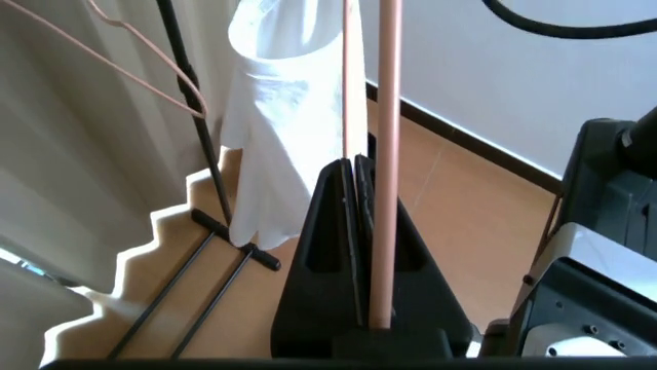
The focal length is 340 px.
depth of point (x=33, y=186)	75 cm
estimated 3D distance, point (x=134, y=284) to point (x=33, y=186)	56 cm
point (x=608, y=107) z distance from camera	125 cm
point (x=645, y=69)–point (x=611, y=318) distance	121 cm
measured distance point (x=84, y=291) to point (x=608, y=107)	195 cm
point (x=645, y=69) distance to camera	111 cm
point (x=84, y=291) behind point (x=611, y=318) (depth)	72 cm
